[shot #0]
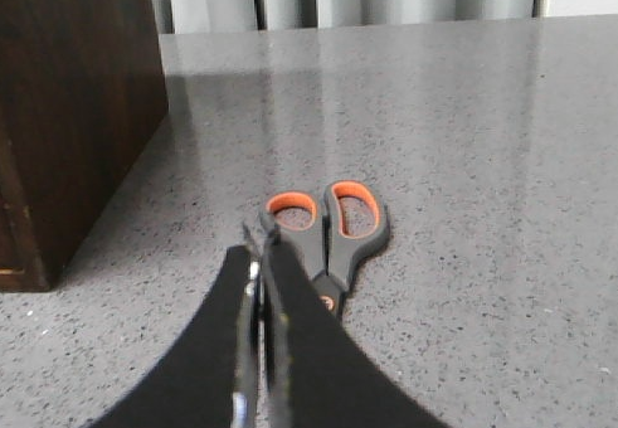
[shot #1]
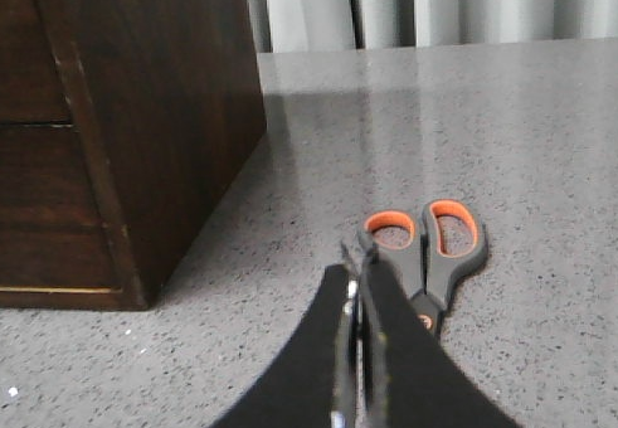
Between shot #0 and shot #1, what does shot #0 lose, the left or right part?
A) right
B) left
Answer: B)
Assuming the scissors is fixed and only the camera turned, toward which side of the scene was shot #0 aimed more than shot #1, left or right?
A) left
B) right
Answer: B)
